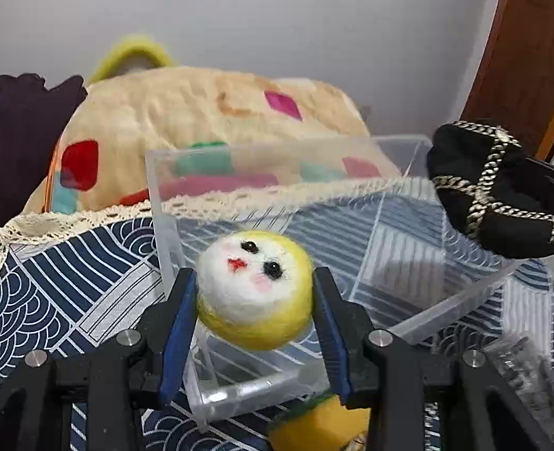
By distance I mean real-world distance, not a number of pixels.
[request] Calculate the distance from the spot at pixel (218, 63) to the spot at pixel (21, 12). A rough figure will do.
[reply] 38 inches.
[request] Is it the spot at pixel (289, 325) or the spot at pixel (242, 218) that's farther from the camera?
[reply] The spot at pixel (242, 218).
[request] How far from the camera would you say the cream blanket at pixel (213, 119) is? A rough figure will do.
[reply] 23 inches.
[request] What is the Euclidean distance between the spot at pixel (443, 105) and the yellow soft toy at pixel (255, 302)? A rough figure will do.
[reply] 97 inches.
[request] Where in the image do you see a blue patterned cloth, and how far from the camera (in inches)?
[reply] (56, 292), 7 inches
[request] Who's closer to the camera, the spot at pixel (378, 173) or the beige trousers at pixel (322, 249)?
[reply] Can't see any beige trousers.
